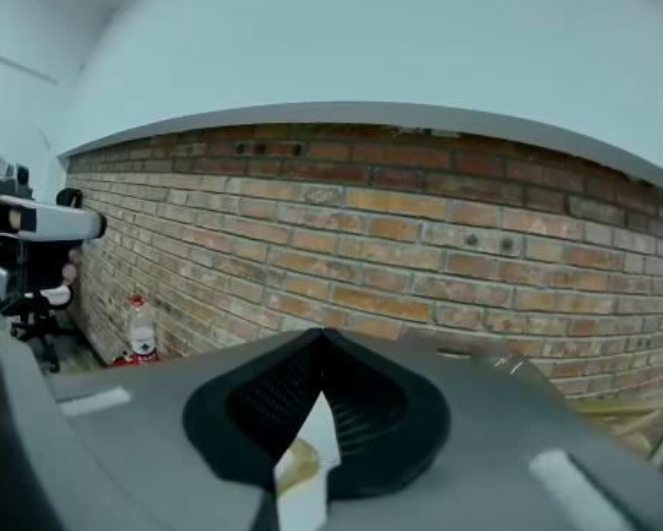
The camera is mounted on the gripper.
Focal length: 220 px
Between the surface at (476, 209) and the surface at (301, 233), the object deeper in the scene is the surface at (301, 233).
Between the surface at (426, 317) and the surface at (152, 252), the object deeper in the scene is the surface at (152, 252).
Between the surface at (249, 332) and the surface at (504, 130), the object deeper in the scene is the surface at (249, 332).
